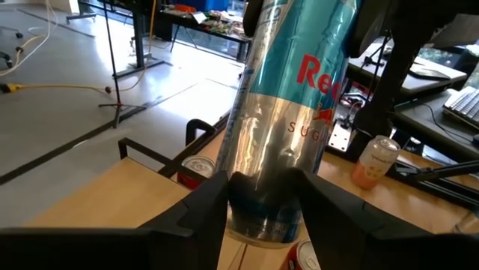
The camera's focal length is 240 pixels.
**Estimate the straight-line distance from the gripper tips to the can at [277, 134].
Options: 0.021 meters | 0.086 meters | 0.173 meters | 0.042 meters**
0.021 meters

